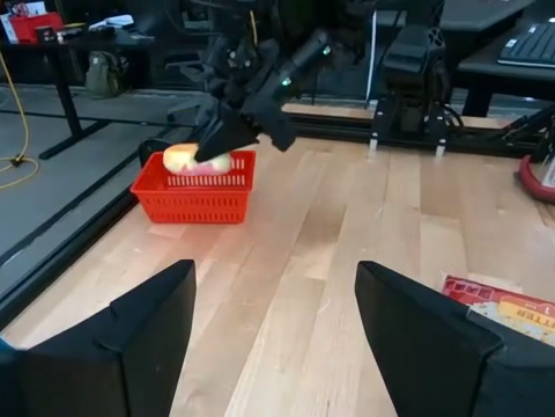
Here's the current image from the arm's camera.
The Euclidean distance from the gripper fingertips to the doughnut at (x=179, y=160) is 373 mm.
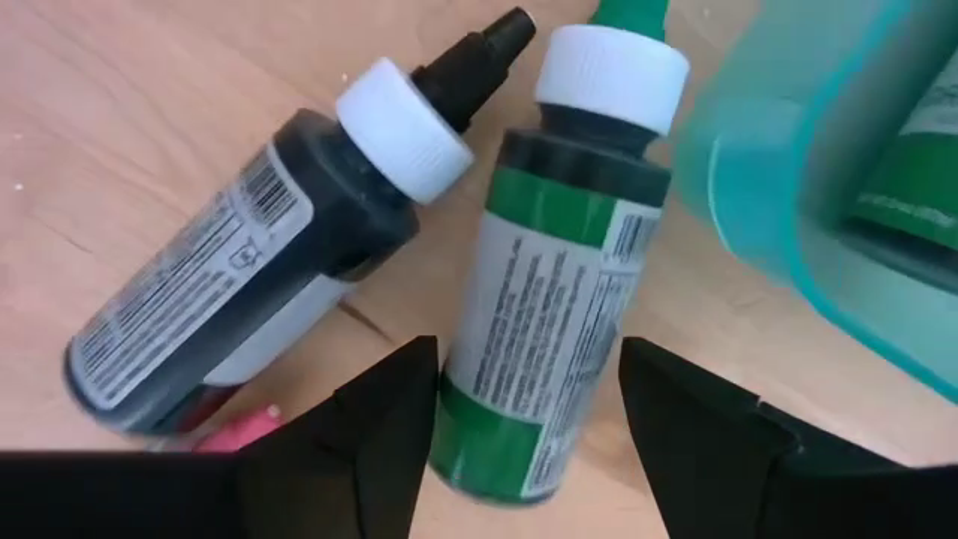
The Euclidean distance from the gripper fingertips to the black bottle at (x=256, y=285) is 59 mm.
